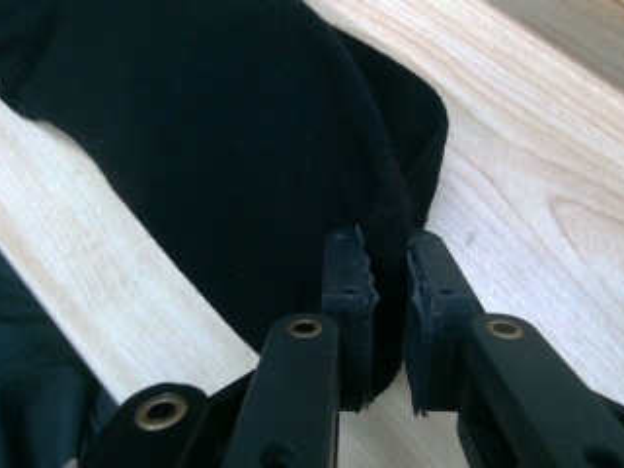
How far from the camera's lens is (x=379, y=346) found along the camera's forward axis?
9.4 centimetres

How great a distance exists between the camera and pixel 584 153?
0.123 metres

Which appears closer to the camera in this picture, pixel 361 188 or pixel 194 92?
pixel 361 188

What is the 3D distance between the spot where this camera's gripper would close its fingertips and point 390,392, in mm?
37

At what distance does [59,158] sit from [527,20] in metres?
0.168

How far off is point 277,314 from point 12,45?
125 millimetres

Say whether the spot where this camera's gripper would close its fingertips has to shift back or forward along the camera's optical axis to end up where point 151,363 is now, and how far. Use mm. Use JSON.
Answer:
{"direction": "forward", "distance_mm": 21}

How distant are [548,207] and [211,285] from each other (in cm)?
10.0

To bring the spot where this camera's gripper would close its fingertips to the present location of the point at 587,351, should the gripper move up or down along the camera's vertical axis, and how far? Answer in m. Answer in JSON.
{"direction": "down", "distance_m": 0.024}

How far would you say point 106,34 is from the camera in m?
0.132

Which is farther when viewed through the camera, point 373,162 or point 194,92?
point 194,92

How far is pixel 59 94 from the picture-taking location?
0.456ft

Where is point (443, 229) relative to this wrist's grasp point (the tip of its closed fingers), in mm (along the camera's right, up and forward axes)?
(23, 10, 15)

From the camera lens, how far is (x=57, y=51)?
138 mm

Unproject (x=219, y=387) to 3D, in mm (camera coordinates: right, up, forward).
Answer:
(-27, -44, 125)

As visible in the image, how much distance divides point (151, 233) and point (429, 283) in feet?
0.289

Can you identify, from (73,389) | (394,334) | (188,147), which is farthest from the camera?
(73,389)

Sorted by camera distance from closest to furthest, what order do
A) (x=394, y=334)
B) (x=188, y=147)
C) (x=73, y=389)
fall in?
(x=394, y=334) < (x=188, y=147) < (x=73, y=389)

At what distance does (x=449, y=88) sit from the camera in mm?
135

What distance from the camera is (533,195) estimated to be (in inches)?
4.85

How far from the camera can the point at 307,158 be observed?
0.109m

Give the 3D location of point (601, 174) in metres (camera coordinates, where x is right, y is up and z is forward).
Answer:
(0.087, 0.018, 0.121)

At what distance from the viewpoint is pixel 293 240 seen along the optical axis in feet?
0.347

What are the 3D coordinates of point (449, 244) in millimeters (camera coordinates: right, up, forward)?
(42, -3, 125)

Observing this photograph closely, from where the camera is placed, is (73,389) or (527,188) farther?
(73,389)

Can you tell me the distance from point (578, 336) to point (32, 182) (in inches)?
7.24

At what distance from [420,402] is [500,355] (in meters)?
0.023
